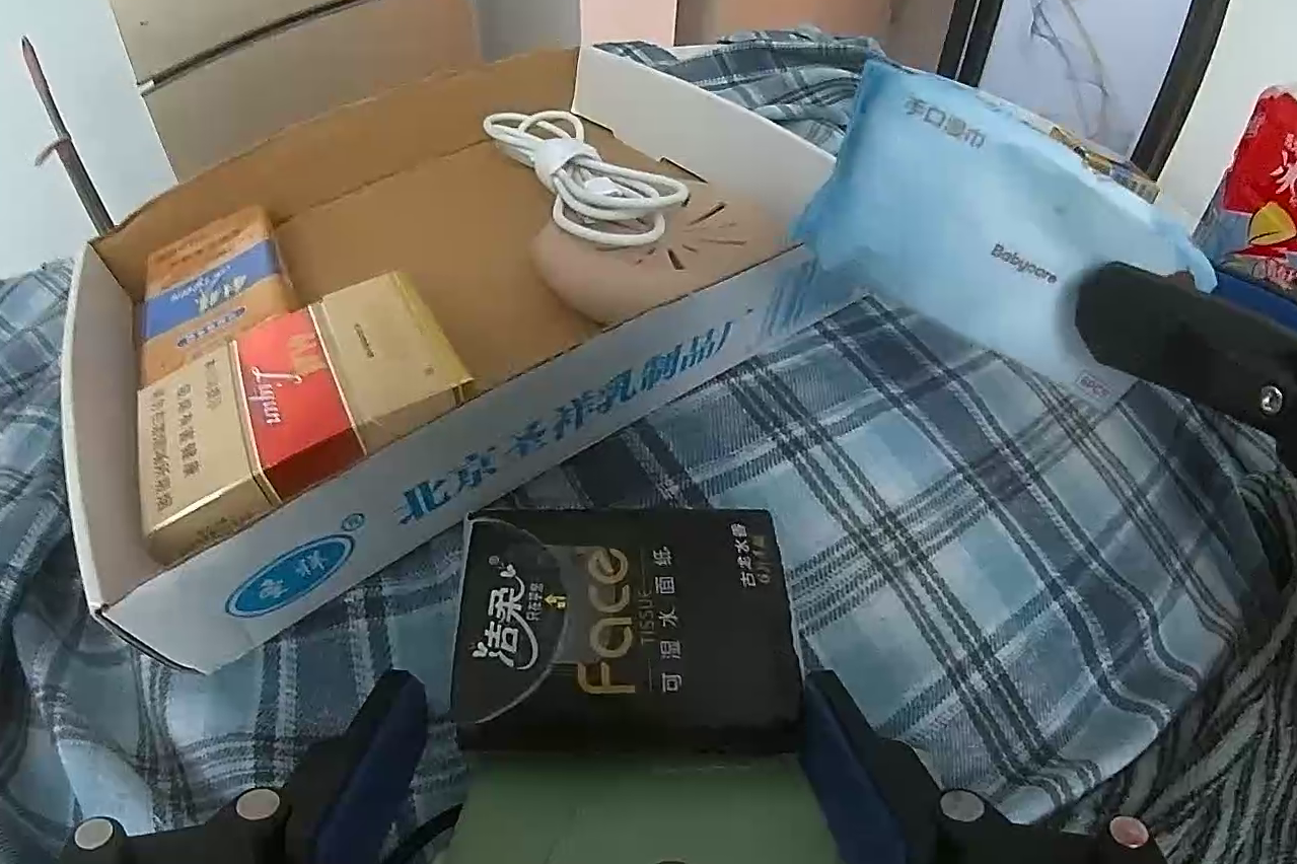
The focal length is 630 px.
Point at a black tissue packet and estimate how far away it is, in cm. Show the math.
Location: (630, 629)
Endpoints: (457, 628), (791, 632)
Span in pixels = sqrt((791 - 457)^2 + (632 - 628)^2) = 334 px
Physical span ≈ 6.1 cm
Distance from the camera = focal length * physical span / span in pixels = 630 * 6.1 / 334 = 11.5 cm
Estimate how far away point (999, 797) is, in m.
0.11
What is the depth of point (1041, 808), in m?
0.10
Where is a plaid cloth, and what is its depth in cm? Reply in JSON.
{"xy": [1097, 616], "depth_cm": 13.5}
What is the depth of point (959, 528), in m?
0.15
